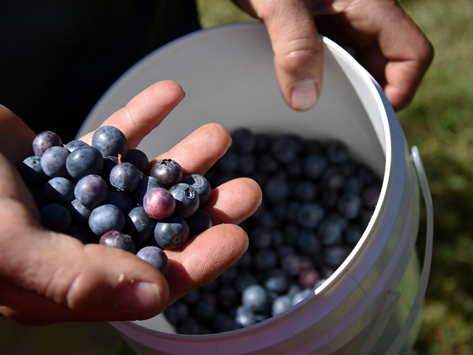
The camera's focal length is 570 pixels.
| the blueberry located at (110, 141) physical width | 0.017 metres. |
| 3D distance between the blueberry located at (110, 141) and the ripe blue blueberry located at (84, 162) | 0.020 metres. |
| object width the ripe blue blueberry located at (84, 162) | 0.015 metres. |
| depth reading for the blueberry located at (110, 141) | 0.248 metres. |
